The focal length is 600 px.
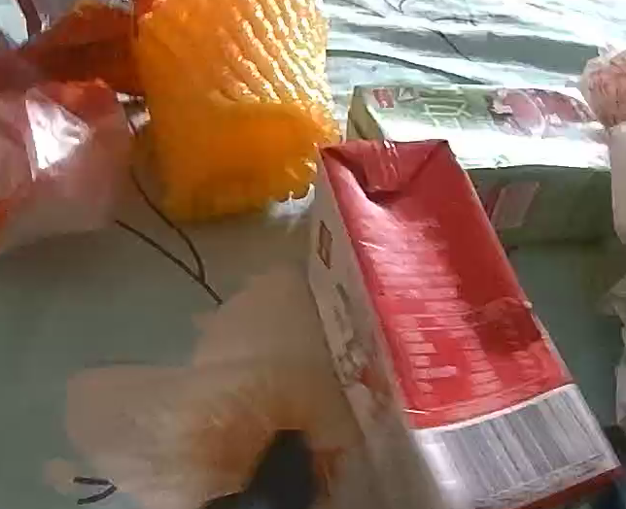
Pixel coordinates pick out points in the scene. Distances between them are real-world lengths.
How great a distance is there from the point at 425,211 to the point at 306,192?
7.0 cm

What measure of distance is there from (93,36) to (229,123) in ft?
0.189

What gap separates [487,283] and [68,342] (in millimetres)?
111

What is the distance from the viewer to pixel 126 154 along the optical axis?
0.565 feet

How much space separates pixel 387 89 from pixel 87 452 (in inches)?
5.42

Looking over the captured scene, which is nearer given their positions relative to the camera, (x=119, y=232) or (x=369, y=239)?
(x=369, y=239)

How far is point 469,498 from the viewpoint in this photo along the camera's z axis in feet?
0.282

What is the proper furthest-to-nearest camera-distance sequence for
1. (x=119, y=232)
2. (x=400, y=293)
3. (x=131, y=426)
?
1. (x=119, y=232)
2. (x=131, y=426)
3. (x=400, y=293)

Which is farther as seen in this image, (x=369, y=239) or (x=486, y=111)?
(x=486, y=111)

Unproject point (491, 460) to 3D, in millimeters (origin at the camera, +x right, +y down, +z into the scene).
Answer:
(28, 33, 90)

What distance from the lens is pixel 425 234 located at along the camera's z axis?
120mm

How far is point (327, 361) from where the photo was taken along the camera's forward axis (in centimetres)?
15.7

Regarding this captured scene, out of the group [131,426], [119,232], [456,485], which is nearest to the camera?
[456,485]

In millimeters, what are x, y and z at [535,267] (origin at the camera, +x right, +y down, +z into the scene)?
(71, 4, 184)

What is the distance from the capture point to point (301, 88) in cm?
16.6

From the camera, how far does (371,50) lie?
265mm

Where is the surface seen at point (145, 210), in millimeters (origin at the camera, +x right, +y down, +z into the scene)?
(-54, -14, 189)

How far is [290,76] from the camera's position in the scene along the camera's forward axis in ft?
0.549

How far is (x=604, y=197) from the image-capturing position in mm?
183

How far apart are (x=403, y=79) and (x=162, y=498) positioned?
0.194 meters

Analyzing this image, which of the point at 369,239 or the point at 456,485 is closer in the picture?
the point at 456,485

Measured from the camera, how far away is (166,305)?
0.166 meters

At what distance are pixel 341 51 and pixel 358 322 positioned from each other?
6.87 inches
